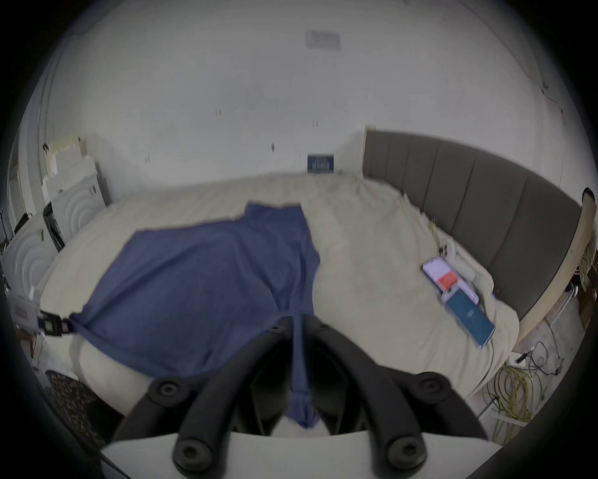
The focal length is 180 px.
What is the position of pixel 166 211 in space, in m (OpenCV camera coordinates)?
(-0.593, -0.125, 0.638)

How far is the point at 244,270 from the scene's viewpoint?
36.3cm

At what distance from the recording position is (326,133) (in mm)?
1003

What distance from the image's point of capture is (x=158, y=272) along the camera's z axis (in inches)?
13.58

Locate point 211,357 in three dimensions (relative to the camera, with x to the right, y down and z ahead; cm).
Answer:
(-13.8, 18.3, 21.4)

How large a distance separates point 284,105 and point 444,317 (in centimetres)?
122.6

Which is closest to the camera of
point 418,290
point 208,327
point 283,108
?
point 208,327

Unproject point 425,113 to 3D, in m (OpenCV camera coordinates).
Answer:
(0.968, -0.969, 0.888)

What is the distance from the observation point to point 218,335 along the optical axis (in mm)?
247

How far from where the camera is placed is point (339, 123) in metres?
0.967

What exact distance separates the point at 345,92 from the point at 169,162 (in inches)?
50.97

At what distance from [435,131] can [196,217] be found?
1.717 meters

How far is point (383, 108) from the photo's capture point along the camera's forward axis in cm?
90.4

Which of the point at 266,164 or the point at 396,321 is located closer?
the point at 396,321

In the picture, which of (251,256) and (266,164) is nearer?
(251,256)

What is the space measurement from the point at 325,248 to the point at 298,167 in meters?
0.864

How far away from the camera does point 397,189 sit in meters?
0.668

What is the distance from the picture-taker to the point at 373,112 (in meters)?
0.922

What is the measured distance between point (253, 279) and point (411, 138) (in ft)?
2.403

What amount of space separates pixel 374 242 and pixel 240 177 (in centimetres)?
97.8

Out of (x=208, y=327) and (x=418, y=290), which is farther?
(x=418, y=290)

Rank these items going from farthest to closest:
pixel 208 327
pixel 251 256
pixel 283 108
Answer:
pixel 283 108 → pixel 251 256 → pixel 208 327

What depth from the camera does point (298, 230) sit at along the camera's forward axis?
467mm
